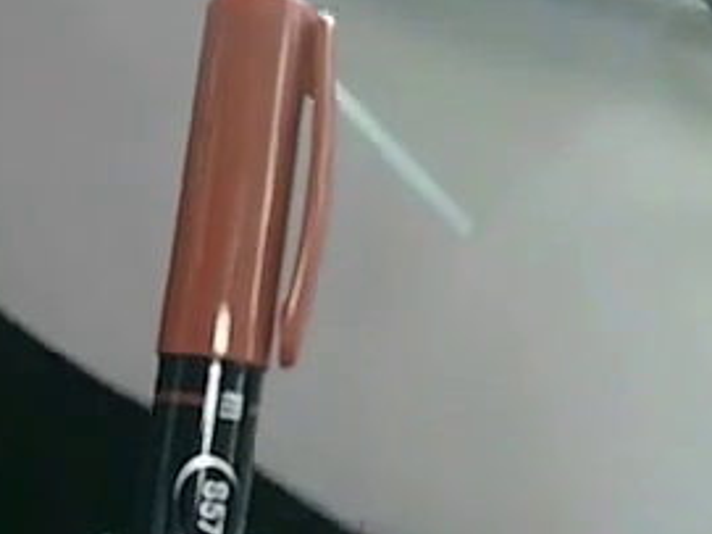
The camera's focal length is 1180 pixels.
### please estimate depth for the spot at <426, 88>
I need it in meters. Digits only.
0.394

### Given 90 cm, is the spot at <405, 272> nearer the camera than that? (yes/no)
Yes.

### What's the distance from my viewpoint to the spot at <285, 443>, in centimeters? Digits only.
49.1

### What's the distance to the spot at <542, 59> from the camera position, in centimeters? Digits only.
36.5

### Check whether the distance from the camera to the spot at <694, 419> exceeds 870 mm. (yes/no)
No.

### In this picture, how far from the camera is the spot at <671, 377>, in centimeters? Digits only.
37.4

